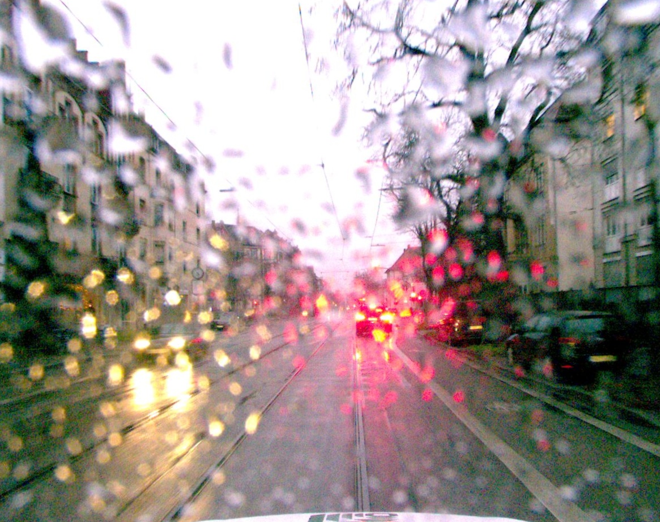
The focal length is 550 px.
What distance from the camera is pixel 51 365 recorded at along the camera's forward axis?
53.4 ft

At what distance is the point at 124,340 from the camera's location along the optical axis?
2838 cm

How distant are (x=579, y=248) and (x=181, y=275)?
36764mm

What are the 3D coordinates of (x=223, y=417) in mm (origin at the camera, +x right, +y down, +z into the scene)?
(-1517, 2217, 7713)

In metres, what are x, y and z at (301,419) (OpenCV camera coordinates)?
(-0.40, 2.18, 7.48)

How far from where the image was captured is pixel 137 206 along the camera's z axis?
45.0 meters

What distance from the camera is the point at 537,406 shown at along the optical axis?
330 inches

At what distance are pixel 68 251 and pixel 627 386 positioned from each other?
32.9 metres

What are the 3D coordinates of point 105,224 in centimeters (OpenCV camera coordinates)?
(-1557, -240, 3886)

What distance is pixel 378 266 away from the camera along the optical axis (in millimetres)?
60191

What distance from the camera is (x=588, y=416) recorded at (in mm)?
7670

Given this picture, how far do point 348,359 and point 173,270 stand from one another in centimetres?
3633

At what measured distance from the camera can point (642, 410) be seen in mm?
7549

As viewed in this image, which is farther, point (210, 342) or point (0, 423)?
point (210, 342)

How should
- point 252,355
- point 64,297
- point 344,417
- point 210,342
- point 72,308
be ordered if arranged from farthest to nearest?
1. point 72,308
2. point 64,297
3. point 210,342
4. point 252,355
5. point 344,417

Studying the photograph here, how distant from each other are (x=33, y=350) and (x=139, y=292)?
2572 centimetres

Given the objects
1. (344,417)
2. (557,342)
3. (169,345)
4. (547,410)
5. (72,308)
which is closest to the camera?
(344,417)

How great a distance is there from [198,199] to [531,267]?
37011 mm

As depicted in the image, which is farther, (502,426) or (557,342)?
(557,342)

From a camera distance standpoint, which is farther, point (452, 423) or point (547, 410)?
point (547, 410)

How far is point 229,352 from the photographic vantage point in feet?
65.8

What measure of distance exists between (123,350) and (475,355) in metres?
14.8

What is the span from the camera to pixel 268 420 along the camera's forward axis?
739cm
